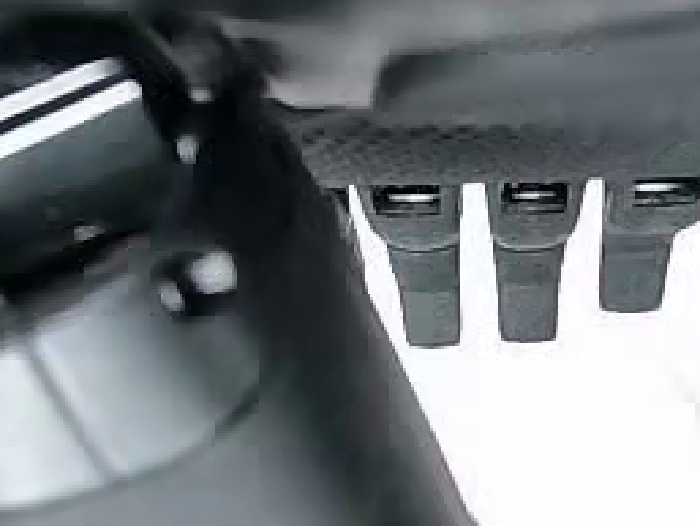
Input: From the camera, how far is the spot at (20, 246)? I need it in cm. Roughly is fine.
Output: Depth: 6cm.
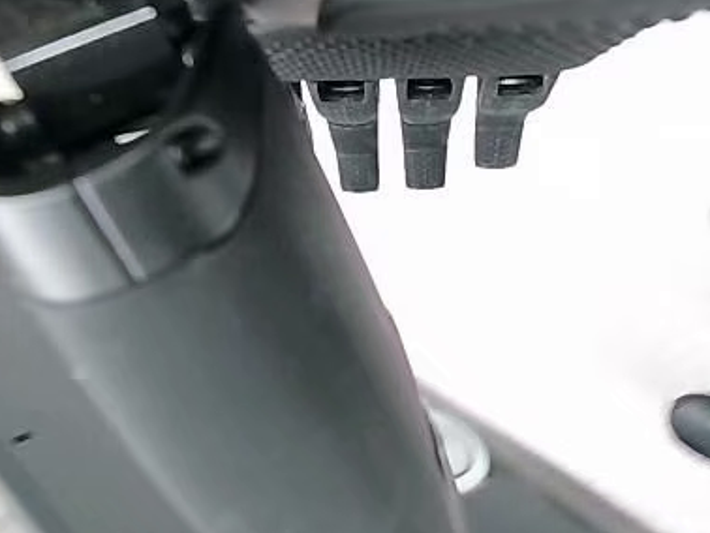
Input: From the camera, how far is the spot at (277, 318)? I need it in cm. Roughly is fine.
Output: Depth: 6cm.
